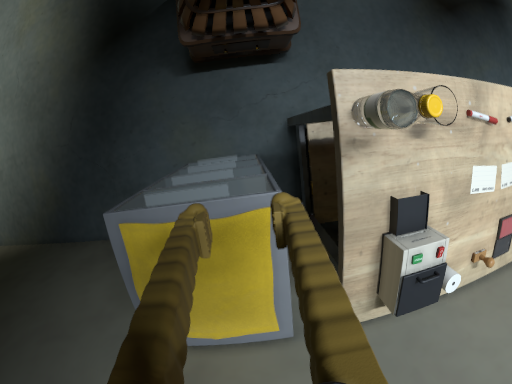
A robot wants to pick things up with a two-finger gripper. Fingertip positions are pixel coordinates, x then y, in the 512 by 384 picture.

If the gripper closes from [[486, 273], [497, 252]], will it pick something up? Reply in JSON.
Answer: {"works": false, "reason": "misses"}

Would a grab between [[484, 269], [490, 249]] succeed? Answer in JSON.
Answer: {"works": true}

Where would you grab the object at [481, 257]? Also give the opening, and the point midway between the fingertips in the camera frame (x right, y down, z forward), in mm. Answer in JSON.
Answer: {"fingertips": [[484, 268], [488, 251]], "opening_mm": 59, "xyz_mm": [683, 201, 526]}

